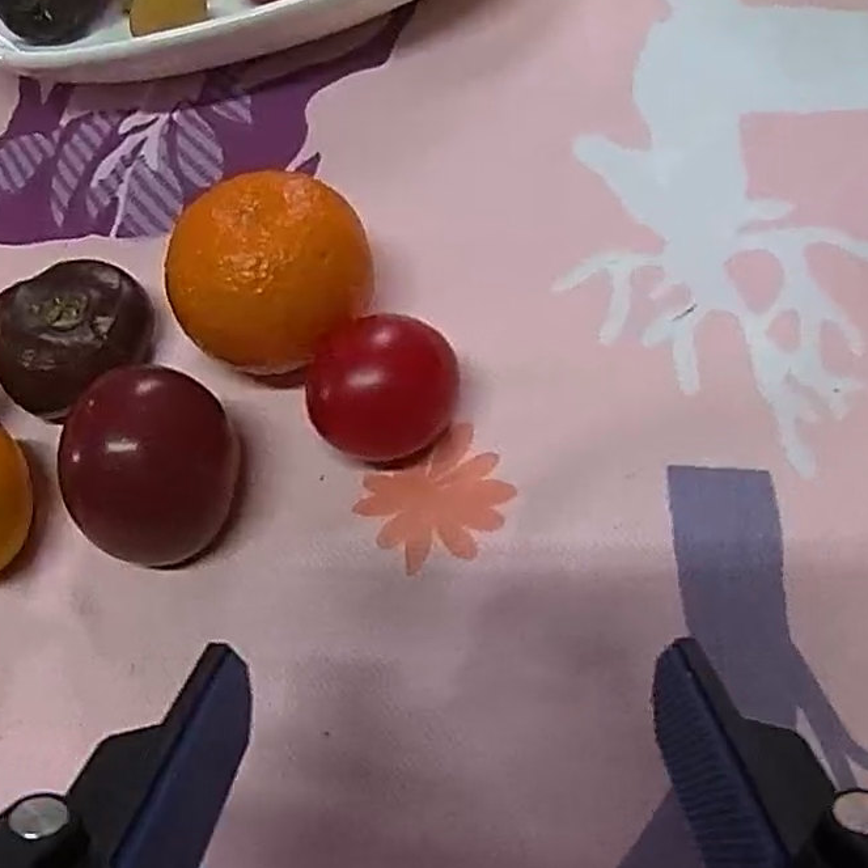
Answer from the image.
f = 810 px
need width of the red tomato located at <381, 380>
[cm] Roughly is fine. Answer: 3
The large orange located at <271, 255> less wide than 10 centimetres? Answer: Yes
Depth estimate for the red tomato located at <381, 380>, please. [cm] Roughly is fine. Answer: 16
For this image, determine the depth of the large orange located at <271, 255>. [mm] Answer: 158
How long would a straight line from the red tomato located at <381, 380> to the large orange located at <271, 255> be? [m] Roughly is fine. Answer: 0.03
